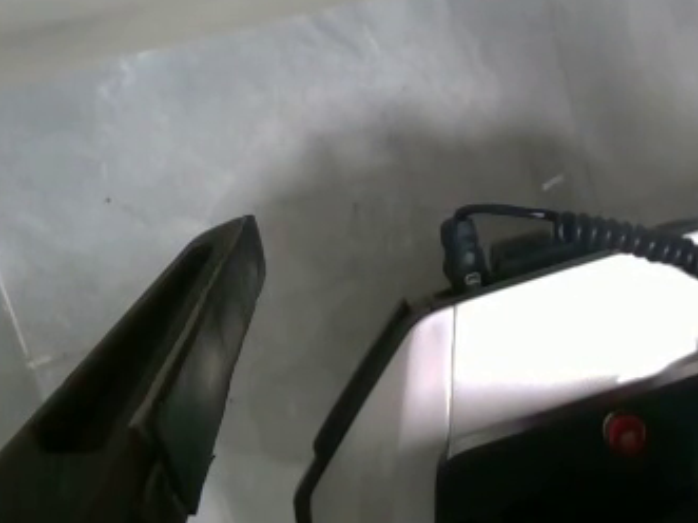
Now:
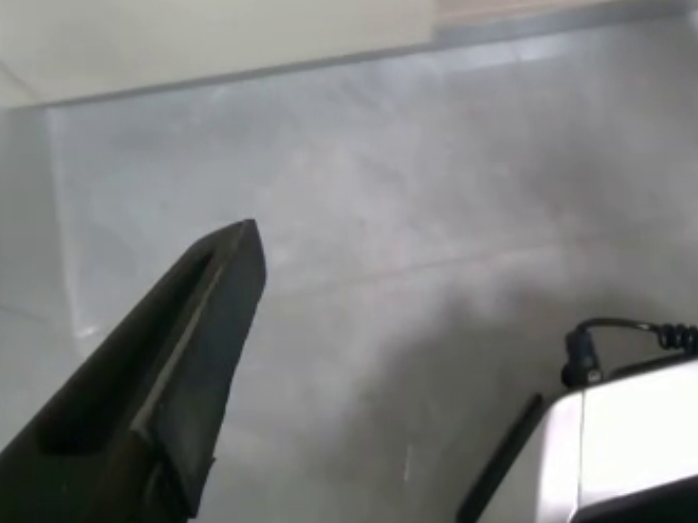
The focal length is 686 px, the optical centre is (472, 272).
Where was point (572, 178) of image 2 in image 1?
[607, 128]
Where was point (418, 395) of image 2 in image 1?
hidden
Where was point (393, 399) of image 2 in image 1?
hidden
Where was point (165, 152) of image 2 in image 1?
[91, 128]
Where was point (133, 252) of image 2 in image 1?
[75, 257]
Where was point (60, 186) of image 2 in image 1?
out of view
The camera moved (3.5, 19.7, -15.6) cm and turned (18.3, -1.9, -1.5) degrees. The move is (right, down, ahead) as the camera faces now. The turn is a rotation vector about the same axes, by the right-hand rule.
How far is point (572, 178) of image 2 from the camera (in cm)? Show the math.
In image 1: (607, 128)
Lens distortion: small
With the camera's turn undone = (607, 128) rotated by (-18.3, 1.9, 1.5) degrees = (630, 353)
Disparity in y = 353 − 178 = 175 px
Pixels from centre = 353 − 272 = 81 px
Depth = (focal length × move down − pixels from centre × move ahead) ÷ disparity = (686 × 19.7 − 81 × (-15.6)) ÷ 175 = (13514.2 − (-1263.6)) ÷ 175 = 14777.8 ÷ 175 = 84.4 cm
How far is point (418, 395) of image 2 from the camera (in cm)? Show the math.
In image 1: hidden, so can't triangulate
Estimated depth ≈ 78.4 cm
